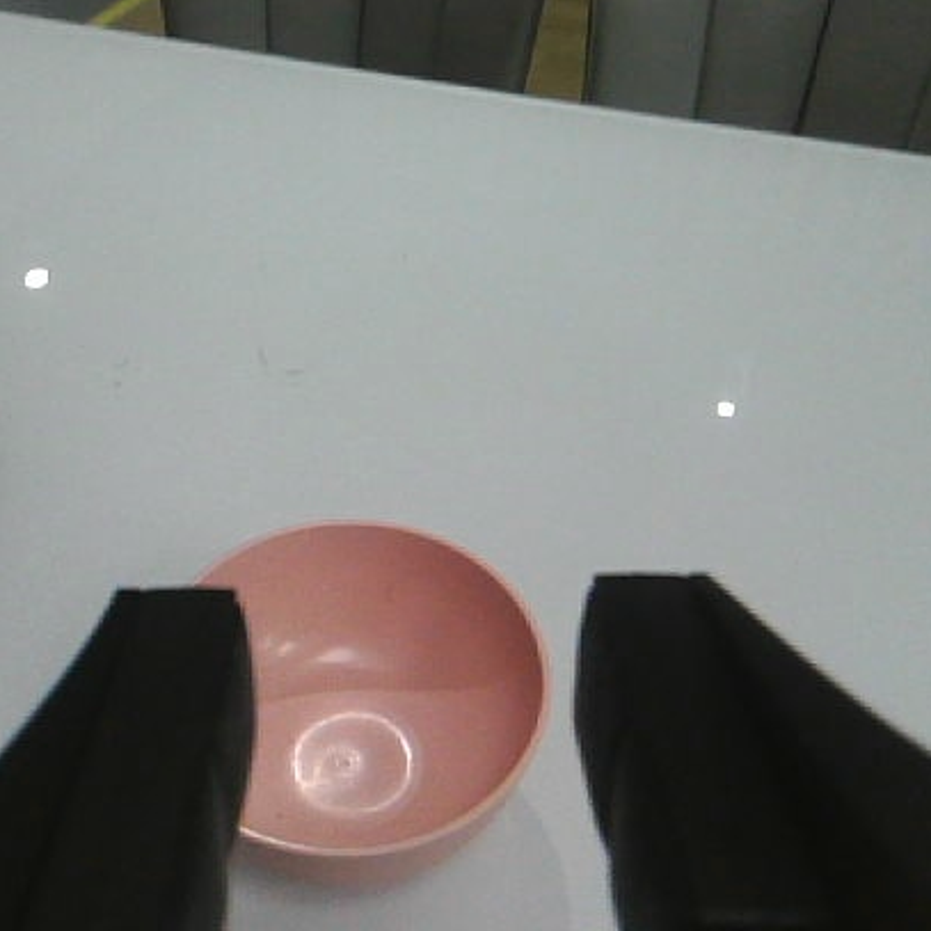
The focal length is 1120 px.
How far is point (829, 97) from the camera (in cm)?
120.1
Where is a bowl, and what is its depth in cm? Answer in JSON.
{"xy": [399, 655], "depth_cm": 42.0}
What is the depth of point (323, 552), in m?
0.42
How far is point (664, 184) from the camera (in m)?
0.77
